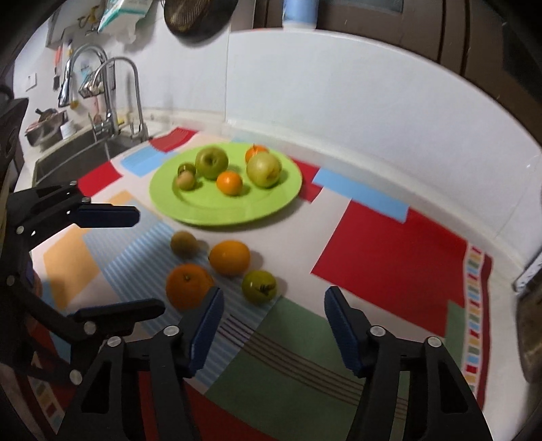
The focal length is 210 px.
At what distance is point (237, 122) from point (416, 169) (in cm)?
34.5

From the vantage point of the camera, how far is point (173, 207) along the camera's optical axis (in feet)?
0.746

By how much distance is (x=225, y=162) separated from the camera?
0.905 feet

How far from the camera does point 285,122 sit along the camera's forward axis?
333 mm

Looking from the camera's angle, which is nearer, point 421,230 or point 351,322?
point 351,322

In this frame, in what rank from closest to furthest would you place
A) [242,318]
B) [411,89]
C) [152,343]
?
[152,343] < [242,318] < [411,89]

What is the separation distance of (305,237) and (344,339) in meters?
0.159

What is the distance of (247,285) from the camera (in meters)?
0.163

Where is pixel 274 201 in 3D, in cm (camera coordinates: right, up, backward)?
(0.0, 3.8, -24.7)

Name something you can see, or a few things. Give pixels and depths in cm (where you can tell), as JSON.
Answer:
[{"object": "sink", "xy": [78, 152]}, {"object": "brown kiwi", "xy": [183, 243], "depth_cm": 18.4}, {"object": "small green fruit", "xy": [259, 286], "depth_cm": 15.9}, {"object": "tall tap", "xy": [107, 90]}, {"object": "white tiled wall", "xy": [338, 101], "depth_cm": 26.2}, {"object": "green plate", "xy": [280, 200], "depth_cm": 24.7}]

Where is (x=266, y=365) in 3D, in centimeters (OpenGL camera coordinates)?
(-0.6, -10.0, -13.6)

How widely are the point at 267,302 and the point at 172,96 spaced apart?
21.76 inches

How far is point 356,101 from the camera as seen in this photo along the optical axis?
0.813ft

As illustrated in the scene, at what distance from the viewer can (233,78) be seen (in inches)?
12.48

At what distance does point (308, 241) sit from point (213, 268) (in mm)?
107

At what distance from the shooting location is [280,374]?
13.2cm

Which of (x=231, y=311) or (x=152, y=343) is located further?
(x=231, y=311)

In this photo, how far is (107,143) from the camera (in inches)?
19.11
